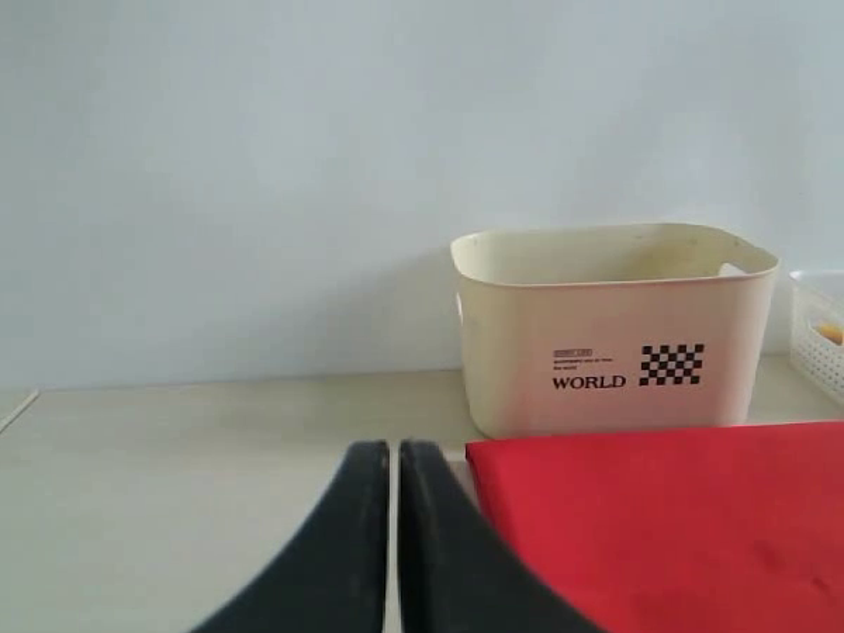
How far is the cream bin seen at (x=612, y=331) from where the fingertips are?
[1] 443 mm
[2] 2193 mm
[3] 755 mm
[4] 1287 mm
[1] 443 mm
